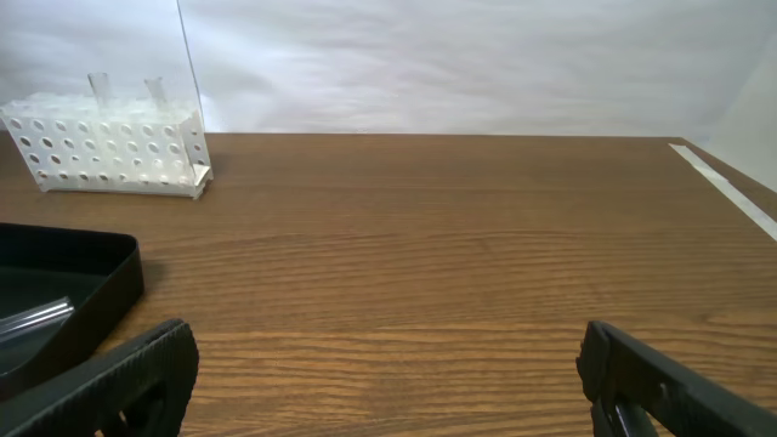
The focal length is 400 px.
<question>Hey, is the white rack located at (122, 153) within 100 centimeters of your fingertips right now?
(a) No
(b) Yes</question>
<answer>b</answer>
